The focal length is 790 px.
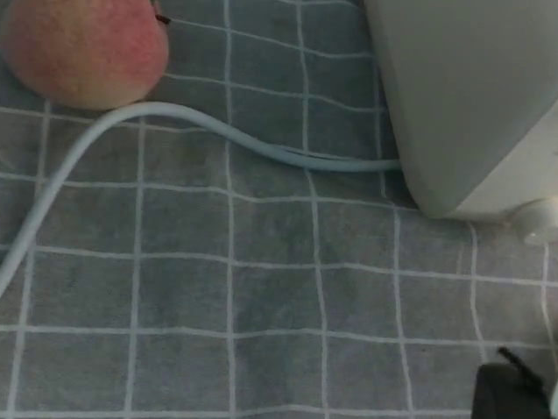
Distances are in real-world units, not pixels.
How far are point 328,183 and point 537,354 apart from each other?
0.154m

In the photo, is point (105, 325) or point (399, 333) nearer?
point (105, 325)

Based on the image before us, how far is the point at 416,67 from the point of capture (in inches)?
17.23

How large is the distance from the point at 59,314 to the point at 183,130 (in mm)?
123

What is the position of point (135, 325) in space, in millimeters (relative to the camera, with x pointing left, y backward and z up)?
(67, -372, -55)

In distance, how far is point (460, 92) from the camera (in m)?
0.401

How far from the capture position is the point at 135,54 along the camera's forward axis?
1.251 feet

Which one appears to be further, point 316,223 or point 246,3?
point 246,3

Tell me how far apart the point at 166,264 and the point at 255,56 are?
0.153 metres

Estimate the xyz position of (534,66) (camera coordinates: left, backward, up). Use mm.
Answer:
(-114, -353, 64)

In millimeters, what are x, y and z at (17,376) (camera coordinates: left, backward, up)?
(113, -343, -72)

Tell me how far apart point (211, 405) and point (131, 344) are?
47 millimetres

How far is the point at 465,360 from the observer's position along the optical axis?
16.99 inches

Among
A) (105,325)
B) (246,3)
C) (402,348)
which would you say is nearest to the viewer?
(105,325)

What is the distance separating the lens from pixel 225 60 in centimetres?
46.9

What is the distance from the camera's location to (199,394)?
1.208 ft

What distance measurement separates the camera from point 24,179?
1.272 feet

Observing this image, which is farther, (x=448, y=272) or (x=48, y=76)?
(x=448, y=272)

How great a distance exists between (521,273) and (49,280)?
0.271m

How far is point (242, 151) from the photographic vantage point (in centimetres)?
43.8

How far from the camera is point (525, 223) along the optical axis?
0.430 metres

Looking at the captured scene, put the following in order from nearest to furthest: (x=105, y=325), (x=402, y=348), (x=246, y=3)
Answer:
(x=105, y=325) < (x=402, y=348) < (x=246, y=3)

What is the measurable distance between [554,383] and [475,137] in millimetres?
155
